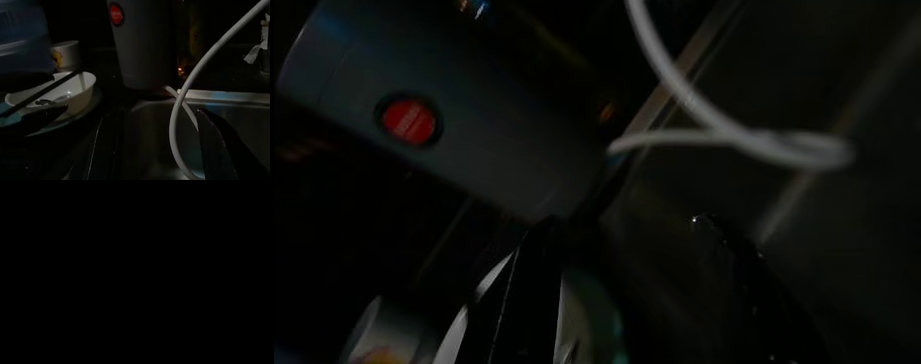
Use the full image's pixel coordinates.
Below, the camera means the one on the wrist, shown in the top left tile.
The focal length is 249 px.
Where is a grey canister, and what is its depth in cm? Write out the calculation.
Position in the image: (137, 27)
Edges: (113, 32), (173, 19)
Apparent size = √((173 - 113)² + (32 - 19)²) = 61 px
Actual size ≈ 12.3 cm
Depth = focal length × actual size / apparent size = 249 × 12.3 / 61 = 50.2 cm
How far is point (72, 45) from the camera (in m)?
0.675
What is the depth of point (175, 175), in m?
0.547
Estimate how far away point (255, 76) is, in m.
0.500
